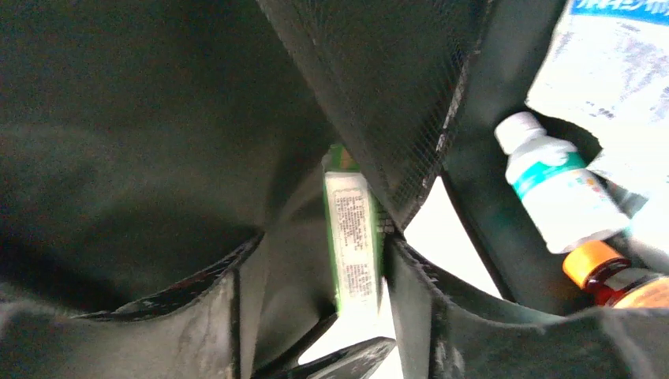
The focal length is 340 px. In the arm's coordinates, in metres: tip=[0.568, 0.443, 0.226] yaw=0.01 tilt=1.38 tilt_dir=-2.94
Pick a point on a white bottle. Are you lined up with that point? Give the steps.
White bottle: pixel (577, 216)
Spot straight below the gripper: (642, 181)
Offset right in the image ≈ -0.001 m
Offset up in the image ≈ -0.044 m
Image right, in the arm's axes = (cos(yaw), sin(yaw)) = (cos(0.01), sin(0.01)) = (1.000, 0.010)
Image up, in the arm's axes = (-sin(yaw), cos(yaw)) = (-0.010, 1.000)
Move = offset right · image right + offset up · image up = -0.001 · (1.000, 0.010) + (-0.044) · (-0.010, 1.000) = (-0.001, -0.044) m
Target = tip + move = (0.568, 0.443) + (-0.001, -0.044) = (0.567, 0.399) m
Length of the move = √((-0.001)² + (-0.044)²) = 0.044 m
Lined up (within 0.02 m)? 0.044 ≥ 0.02, so no
